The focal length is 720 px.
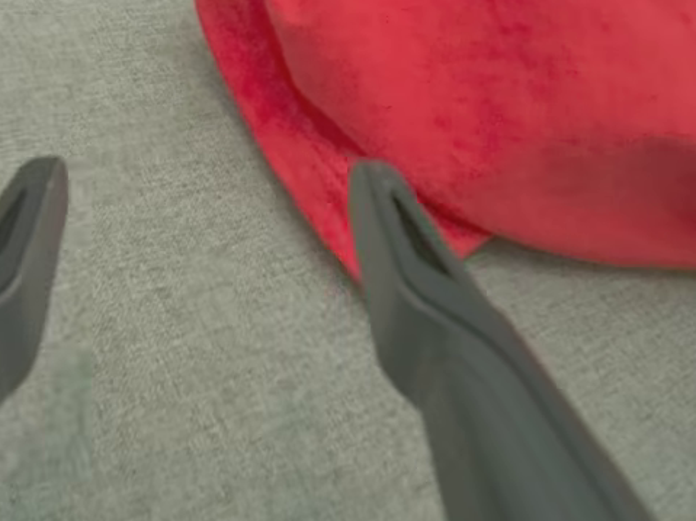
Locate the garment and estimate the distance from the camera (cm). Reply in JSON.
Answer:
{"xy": [635, 54], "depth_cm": 16.8}

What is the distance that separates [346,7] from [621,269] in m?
0.109

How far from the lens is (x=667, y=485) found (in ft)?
0.610

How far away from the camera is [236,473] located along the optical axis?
146 millimetres

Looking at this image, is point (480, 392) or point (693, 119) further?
point (693, 119)

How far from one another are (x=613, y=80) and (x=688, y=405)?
0.278 feet

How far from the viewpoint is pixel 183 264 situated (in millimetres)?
165

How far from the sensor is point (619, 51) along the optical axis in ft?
0.549

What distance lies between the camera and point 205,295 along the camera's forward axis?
16.4 cm

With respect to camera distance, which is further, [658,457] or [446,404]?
[658,457]

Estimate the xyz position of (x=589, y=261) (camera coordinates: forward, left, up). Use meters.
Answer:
(0.216, -0.064, 0.001)

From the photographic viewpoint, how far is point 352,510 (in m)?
0.152

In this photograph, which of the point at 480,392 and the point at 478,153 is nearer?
the point at 480,392

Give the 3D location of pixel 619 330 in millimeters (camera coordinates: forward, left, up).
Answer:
(206, -68, -16)

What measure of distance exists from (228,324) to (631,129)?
9.8 centimetres

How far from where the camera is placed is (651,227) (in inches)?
7.70

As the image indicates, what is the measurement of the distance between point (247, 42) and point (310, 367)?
0.283 feet

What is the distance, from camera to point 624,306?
0.211m
